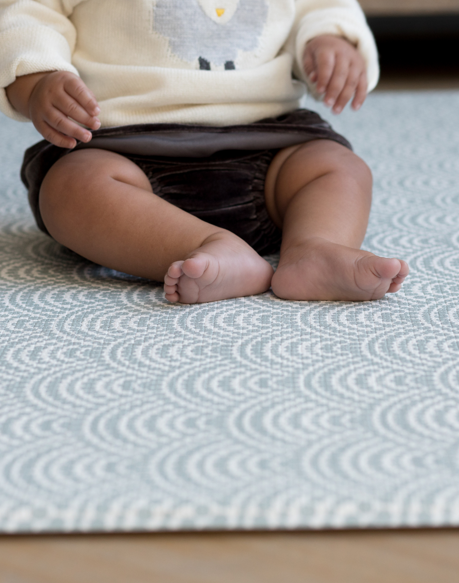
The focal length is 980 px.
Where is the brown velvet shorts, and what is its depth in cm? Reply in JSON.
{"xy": [200, 168], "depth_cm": 87.2}
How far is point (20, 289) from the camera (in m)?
0.789
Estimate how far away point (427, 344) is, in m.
0.687
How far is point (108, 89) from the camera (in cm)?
88.6
